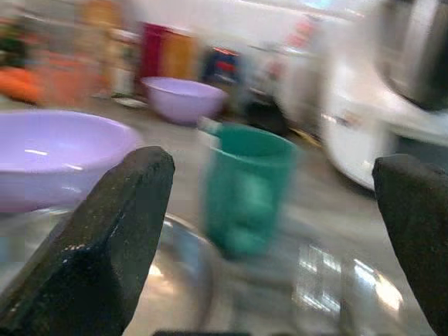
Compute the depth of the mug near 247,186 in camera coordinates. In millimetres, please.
228 mm
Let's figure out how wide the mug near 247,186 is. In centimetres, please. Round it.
7 cm
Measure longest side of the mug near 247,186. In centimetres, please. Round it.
12 cm
